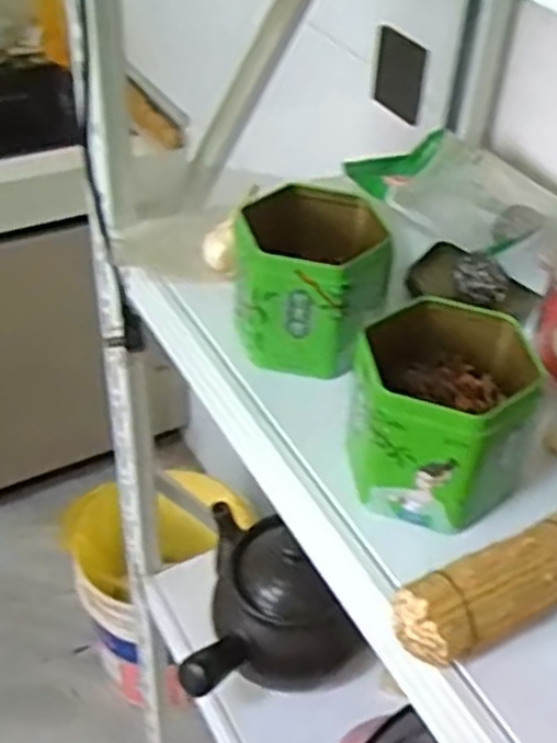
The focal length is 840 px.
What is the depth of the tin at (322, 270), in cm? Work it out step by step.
Edge pixels: (312, 185), (313, 378)
Physical size ≈ 13.2 cm
Size in the image = sqrt((313 - 312)^2 + (378 - 185)^2) = 193 px
Distance from the camera = focal length * physical size / size in the image = 840 * 13.2 / 193 = 57.5 cm
